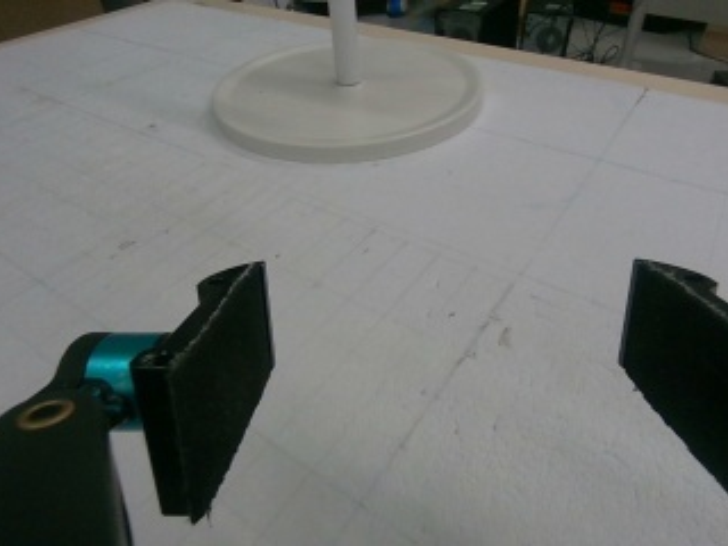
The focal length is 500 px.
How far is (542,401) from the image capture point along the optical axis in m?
0.179

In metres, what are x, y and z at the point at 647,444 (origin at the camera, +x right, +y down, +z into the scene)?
(0.097, 0.059, 0.163)

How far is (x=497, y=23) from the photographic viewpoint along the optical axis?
1635 millimetres

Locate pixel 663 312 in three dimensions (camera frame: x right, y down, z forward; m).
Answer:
(0.055, 0.007, 0.087)

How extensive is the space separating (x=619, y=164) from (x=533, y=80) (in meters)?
0.139

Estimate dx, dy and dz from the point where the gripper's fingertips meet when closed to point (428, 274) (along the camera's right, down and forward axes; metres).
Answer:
(0.015, -0.006, 0.123)

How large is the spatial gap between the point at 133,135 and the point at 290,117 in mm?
117

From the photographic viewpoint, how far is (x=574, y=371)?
18.8 cm

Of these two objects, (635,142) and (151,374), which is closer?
(151,374)

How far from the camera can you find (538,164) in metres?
0.302

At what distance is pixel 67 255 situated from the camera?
26.5 cm

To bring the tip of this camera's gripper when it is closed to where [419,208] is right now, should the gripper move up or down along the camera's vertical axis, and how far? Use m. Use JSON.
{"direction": "up", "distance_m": 0.042}

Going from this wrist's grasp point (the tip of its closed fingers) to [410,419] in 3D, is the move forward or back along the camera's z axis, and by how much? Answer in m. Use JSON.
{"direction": "forward", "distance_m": 0.067}

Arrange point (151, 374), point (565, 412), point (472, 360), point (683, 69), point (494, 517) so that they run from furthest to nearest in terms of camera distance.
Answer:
1. point (683, 69)
2. point (472, 360)
3. point (565, 412)
4. point (494, 517)
5. point (151, 374)

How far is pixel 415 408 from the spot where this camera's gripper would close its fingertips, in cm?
8.3

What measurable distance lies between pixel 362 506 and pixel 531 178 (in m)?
0.212

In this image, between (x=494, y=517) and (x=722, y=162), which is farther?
(x=722, y=162)

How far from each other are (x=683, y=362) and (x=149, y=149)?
13.78 inches

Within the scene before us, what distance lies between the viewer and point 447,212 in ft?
0.887

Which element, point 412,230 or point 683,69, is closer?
point 412,230

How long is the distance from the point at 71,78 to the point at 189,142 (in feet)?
0.649

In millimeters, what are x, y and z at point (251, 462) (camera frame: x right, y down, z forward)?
(-38, 65, 172)

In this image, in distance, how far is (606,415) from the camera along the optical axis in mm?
173

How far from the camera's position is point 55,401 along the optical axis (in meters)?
0.064

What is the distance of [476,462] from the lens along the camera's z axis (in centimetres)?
16.4

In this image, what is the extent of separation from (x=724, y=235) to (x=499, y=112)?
0.576 feet

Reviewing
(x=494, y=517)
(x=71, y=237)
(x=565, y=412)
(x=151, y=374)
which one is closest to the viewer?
(x=151, y=374)
